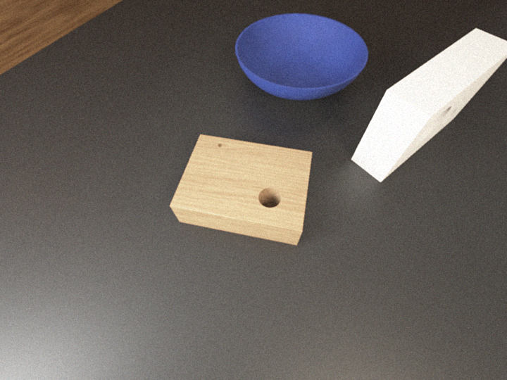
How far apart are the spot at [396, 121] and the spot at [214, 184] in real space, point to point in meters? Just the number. 0.196
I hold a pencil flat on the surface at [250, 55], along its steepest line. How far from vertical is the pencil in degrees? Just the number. 42
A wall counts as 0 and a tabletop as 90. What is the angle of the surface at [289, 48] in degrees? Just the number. 56
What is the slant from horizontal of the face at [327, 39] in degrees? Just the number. 51
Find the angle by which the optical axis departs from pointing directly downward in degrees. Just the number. 31
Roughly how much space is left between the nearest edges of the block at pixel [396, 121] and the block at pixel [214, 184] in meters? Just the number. 0.065
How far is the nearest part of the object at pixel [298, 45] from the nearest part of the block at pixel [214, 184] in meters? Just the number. 0.089
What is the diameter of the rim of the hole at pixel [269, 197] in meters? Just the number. 0.024
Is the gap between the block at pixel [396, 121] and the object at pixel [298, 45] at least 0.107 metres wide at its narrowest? no
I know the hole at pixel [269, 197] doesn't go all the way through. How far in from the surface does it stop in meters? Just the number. 0.032
